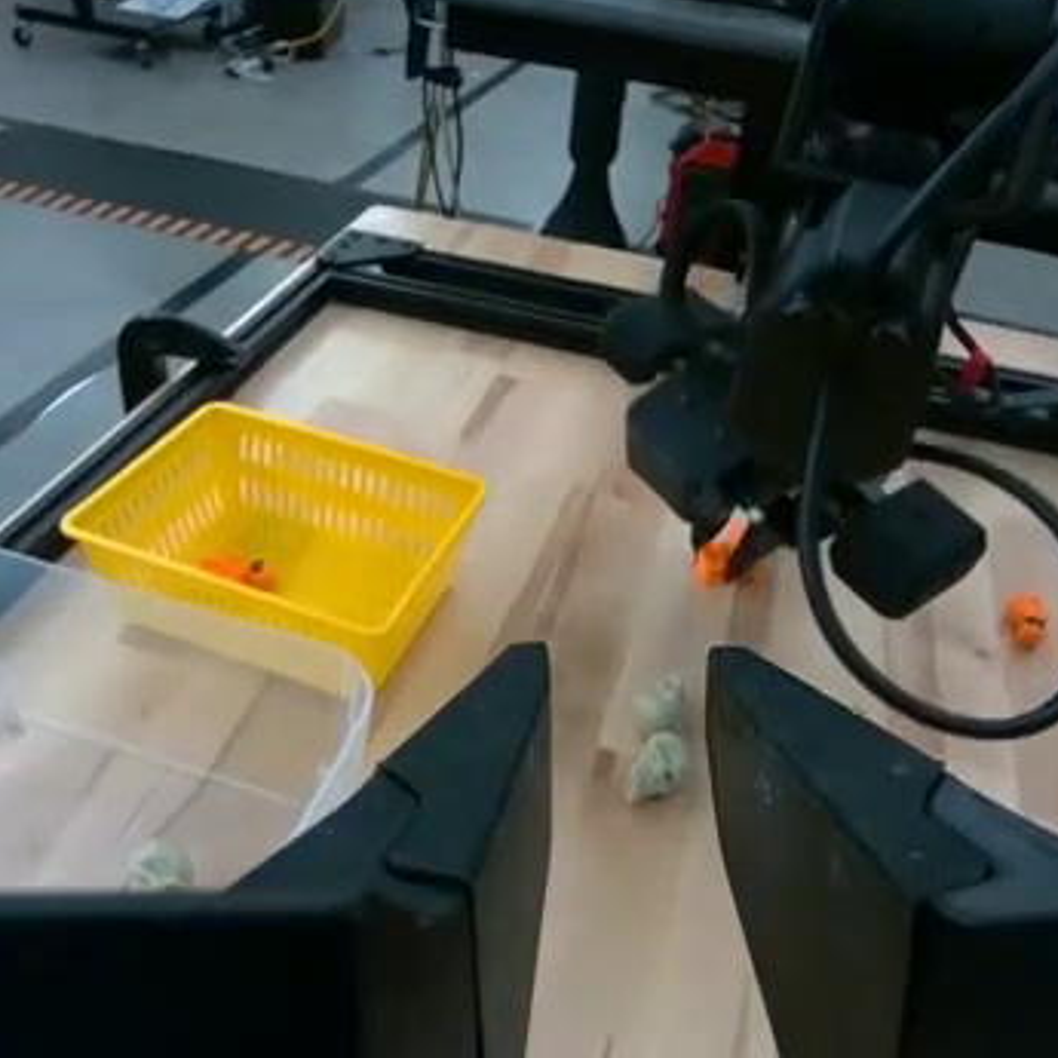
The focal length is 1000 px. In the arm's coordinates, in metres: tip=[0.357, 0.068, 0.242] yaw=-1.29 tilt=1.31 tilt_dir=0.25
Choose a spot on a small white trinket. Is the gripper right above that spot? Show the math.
Small white trinket: pixel (660, 765)
Where the gripper would land: below the picture
Gap right in the picture ≈ 0.056 m
Gap up in the picture ≈ 0.185 m
Picture right, in the arm's axes = (cos(yaw), sin(yaw)) = (cos(-1.29), sin(-1.29)) = (0.277, -0.961)
Picture up, in the arm's axes = (-sin(yaw), cos(yaw)) = (0.961, 0.277)
Move = gap right * picture right + gap up * picture up = 0.056 * (0.277, -0.961) + 0.185 * (0.961, 0.277) = (0.193, -0.003) m
Target = tip + move = (0.357, 0.068) + (0.193, -0.003) = (0.550, 0.065) m
Length of the move = sqrt(0.193^2 + (-0.003)^2) = 0.193 m
Lined up (within 0.02 m)? 0.193 >= 0.02, so no
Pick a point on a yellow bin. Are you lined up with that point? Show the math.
Yellow bin: pixel (259, 489)
Where the gripper would land: below the picture
Gap right in the picture ≈ -0.135 m
Gap up in the picture ≈ 0.341 m
Picture right, in the arm's axes = (cos(yaw), sin(yaw)) = (cos(-1.29), sin(-1.29)) = (0.277, -0.961)
Picture up, in the arm's axes = (-sin(yaw), cos(yaw)) = (0.961, 0.277)
Move = gap right * picture right + gap up * picture up = -0.135 * (0.277, -0.961) + 0.341 * (0.961, 0.277) = (0.290, 0.224) m
Target = tip + move = (0.357, 0.068) + (0.290, 0.224) = (0.647, 0.292) m
Length of the move = sqrt(0.290^2 + 0.224^2) = 0.366 m
Lined up (within 0.02 m)? 0.366 >= 0.02, so no
